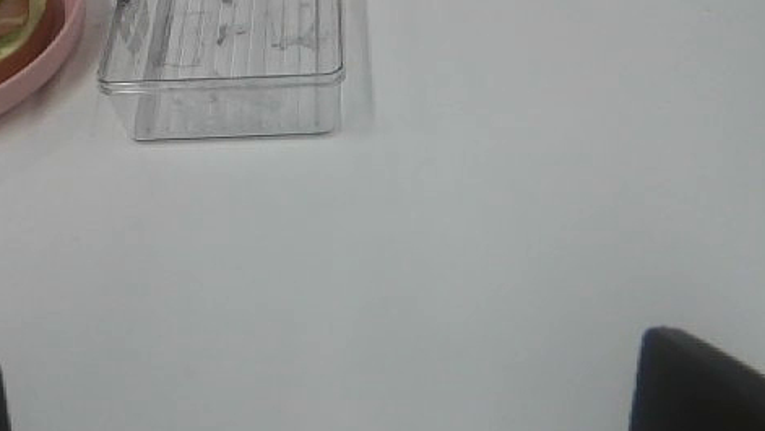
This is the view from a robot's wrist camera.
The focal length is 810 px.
Sideways adjustment for the plate located at [31, 90]?
Answer:
15.1 cm to the left
gripper pushed 61 cm where it points... still short of the plate located at [31, 90]? Reply YES or NO.
Answer:
NO
